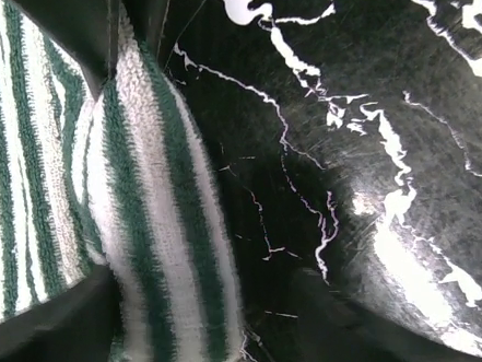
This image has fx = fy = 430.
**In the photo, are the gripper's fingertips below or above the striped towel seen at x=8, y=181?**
below

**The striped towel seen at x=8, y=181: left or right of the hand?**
left

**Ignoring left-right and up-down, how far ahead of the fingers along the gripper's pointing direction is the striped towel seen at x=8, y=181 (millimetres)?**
roughly 46 mm

